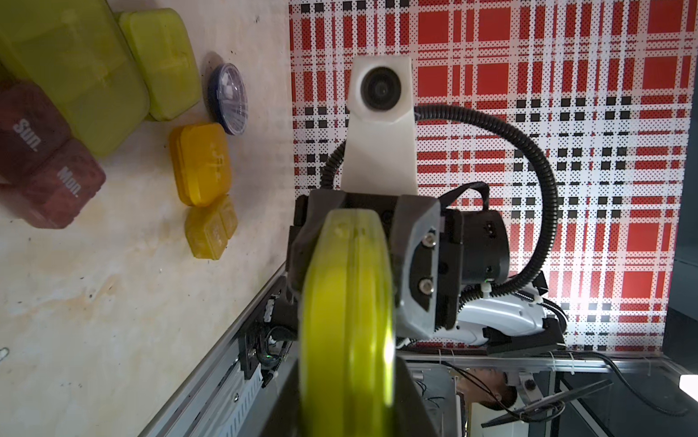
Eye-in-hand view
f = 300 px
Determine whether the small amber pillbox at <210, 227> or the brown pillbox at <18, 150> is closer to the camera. the brown pillbox
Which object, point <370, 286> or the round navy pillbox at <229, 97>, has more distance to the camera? That's the round navy pillbox at <229, 97>.
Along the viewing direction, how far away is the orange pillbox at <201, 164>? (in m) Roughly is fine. It's 0.27 meters away.
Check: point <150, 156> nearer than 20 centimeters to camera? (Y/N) N
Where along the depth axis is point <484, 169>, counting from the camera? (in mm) Depth: 752 millimeters.
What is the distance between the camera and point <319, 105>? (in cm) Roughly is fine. Around 74 centimeters.
